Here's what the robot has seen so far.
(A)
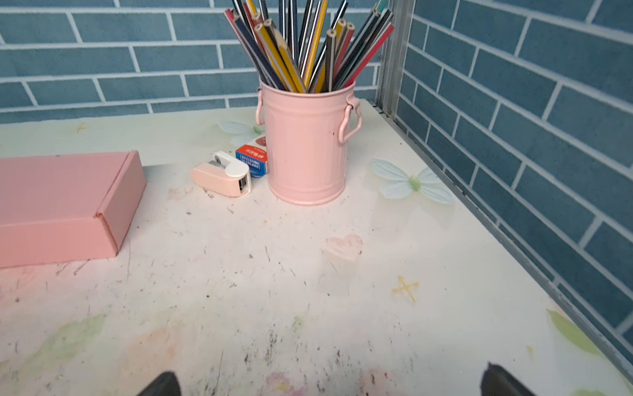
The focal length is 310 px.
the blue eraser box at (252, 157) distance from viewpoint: 38.9 cm
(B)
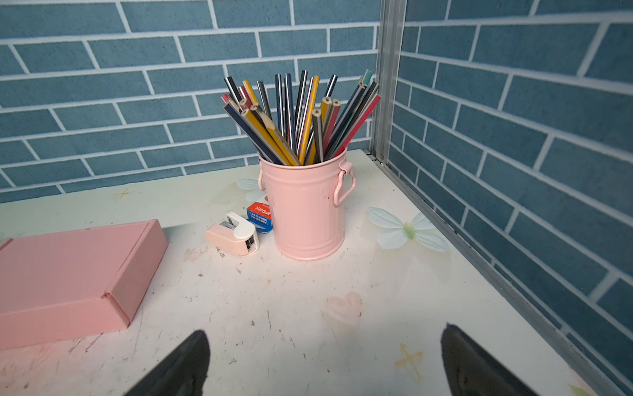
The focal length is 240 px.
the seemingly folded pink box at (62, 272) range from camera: 23.4 cm
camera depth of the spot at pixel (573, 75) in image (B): 20.6 cm
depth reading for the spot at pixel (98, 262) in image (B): 24.1 cm
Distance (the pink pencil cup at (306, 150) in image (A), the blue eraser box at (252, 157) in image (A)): 10.6 cm
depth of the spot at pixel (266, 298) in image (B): 24.6 cm
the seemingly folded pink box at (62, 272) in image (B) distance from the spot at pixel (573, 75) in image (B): 50.1 cm
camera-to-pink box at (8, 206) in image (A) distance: 26.9 cm
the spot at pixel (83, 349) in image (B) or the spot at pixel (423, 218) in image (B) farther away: the spot at pixel (423, 218) in image (B)
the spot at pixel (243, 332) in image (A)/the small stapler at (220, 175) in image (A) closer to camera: the spot at pixel (243, 332) in image (A)
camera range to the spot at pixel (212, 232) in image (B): 30.0 cm
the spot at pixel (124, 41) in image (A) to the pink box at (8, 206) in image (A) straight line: 30.8 cm
